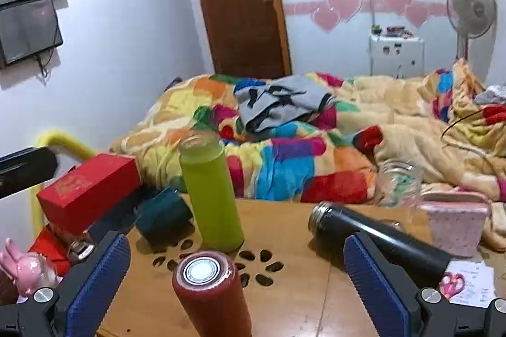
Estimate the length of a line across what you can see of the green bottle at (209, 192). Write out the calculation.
Real span ≈ 6.0 cm
Opposite edges: (189, 197), (232, 187)
Span in pixels = √((232 - 189)² + (197 - 187)²) = 44 px
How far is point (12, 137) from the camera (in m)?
1.095
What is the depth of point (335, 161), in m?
0.674
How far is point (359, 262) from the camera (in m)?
0.102
